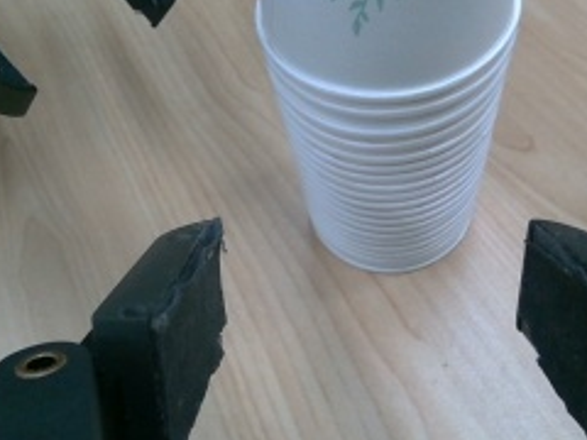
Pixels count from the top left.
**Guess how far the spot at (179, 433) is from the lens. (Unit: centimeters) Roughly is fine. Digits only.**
8

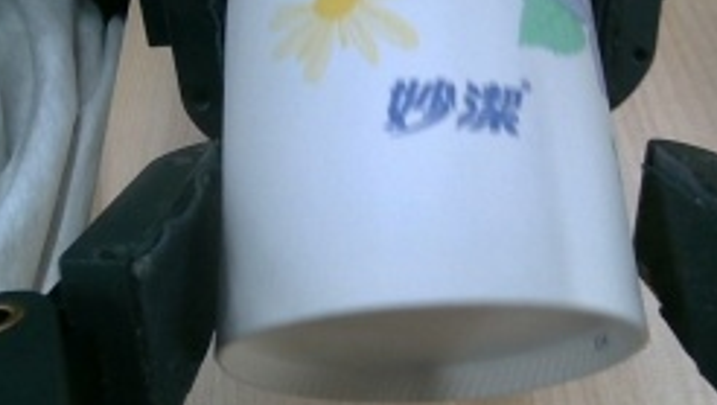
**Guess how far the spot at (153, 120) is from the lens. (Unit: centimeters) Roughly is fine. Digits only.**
24

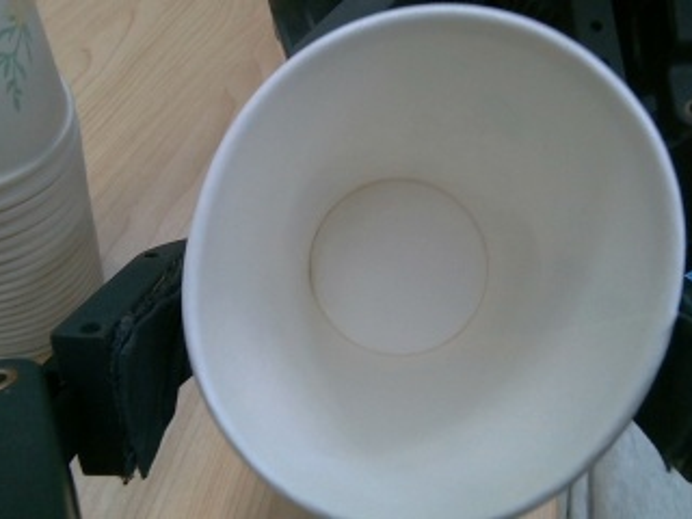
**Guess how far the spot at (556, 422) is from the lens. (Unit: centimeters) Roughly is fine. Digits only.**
7

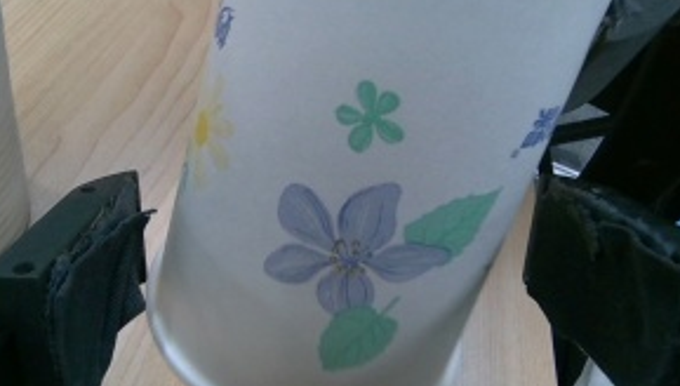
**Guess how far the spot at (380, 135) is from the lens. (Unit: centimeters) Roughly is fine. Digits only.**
7

